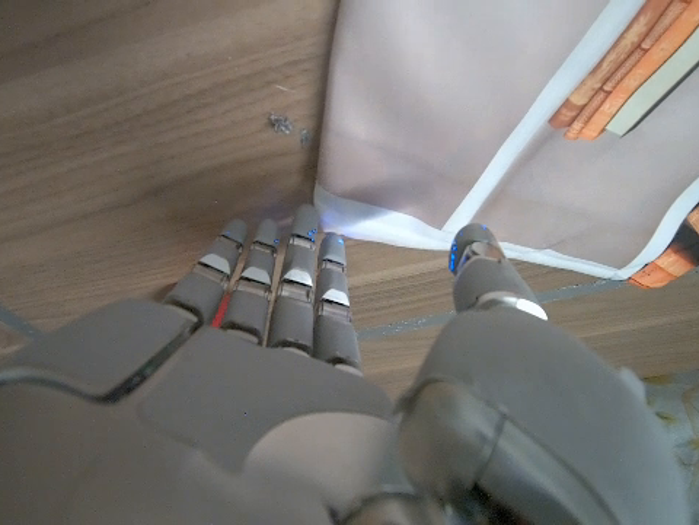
The estimated distance from point (602, 25) to the cloth near (491, 131) is 1.9 inches.
The offset in depth of point (93, 196) relative to point (414, 63) is 1.3 inches.
From the lens, point (605, 61) is about 6.3 inches away.
From where the picture was taken, the cloth near (491, 131) is about 6.5 inches away.
The camera sees point (31, 140) at a depth of 5.9 inches.
The distance from the camera to point (376, 34) comes out to 5.5 inches.
The Euclidean distance from point (584, 94) to point (605, 61) measures 0.5 inches.
The depth of point (602, 25) is 5.4 inches.
